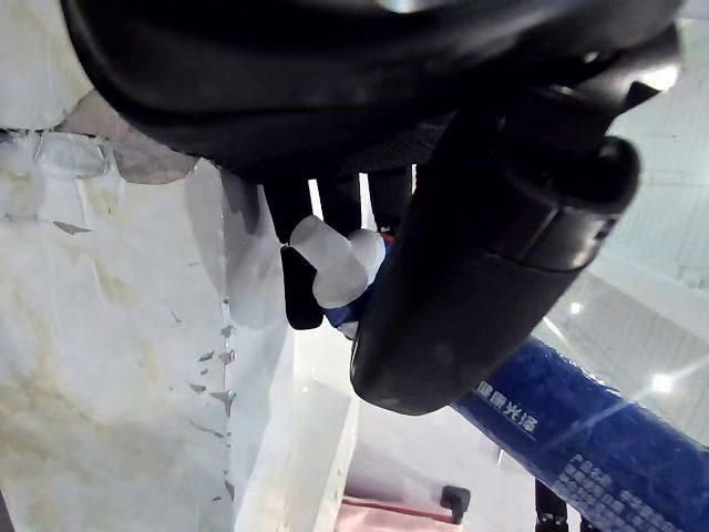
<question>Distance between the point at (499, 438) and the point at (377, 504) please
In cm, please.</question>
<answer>82.5 centimeters.</answer>
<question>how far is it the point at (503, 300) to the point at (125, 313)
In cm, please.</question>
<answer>14.4 centimeters.</answer>
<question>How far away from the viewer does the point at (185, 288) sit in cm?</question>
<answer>12.3 centimeters.</answer>
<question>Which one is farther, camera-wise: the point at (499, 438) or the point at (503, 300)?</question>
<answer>The point at (499, 438).</answer>
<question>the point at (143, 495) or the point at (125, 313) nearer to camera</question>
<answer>The point at (125, 313).</answer>
